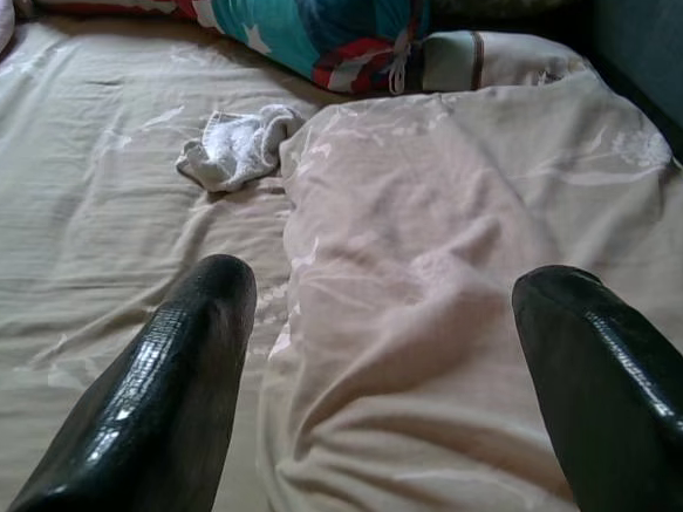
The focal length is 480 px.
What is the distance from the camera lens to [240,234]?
536 millimetres

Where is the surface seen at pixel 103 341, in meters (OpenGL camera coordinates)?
(-0.219, -0.079, -0.437)

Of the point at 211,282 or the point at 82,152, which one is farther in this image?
the point at 82,152

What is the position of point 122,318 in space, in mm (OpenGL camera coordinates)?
(-211, -60, -456)

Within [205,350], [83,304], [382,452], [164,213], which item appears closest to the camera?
[205,350]

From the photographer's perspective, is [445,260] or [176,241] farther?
[176,241]

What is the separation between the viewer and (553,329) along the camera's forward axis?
86 millimetres

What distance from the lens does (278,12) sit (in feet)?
2.166

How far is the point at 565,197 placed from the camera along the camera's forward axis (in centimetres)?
38.8

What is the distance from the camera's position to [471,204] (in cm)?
39.5

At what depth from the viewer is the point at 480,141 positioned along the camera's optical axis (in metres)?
0.459

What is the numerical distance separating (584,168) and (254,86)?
51.6cm

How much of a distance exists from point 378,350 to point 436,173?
20.4cm

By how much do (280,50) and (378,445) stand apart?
24.22 inches

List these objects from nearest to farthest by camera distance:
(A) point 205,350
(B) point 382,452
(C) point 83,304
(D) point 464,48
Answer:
1. (A) point 205,350
2. (B) point 382,452
3. (C) point 83,304
4. (D) point 464,48

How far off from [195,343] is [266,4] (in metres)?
0.712

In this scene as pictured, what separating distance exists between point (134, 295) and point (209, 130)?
28.7 cm

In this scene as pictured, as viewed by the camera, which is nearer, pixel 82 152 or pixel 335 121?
pixel 335 121

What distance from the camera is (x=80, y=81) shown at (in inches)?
30.14

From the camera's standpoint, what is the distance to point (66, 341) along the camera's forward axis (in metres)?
0.438

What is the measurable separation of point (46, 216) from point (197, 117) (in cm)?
24.7

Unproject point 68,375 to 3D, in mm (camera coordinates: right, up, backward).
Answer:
(-238, -104, -413)

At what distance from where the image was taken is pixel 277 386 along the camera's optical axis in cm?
34.7
